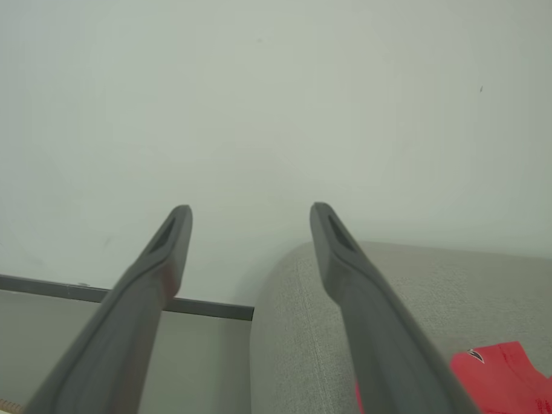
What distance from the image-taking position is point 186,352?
0.597m

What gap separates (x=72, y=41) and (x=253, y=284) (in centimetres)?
53.9

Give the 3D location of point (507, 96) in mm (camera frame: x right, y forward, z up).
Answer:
(337, 465, 162)

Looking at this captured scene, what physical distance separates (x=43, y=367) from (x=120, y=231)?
28.9 centimetres

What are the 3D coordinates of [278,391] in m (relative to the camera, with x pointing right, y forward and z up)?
(0.003, 0.326, -0.200)

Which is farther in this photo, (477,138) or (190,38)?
(477,138)

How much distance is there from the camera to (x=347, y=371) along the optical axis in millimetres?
282

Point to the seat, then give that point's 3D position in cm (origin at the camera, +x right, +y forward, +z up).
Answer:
(453,294), at (21.3, 38.5, -10.5)

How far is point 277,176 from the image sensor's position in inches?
20.14

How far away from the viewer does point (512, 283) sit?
0.424 m

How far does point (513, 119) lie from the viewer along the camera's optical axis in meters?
0.483

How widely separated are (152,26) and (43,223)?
0.433m

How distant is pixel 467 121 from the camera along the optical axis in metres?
0.483

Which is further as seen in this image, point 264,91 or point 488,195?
point 488,195

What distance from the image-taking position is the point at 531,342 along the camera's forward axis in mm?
327

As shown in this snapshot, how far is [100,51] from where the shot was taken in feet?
1.283

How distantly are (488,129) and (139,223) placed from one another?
607 millimetres

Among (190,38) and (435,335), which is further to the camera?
(190,38)
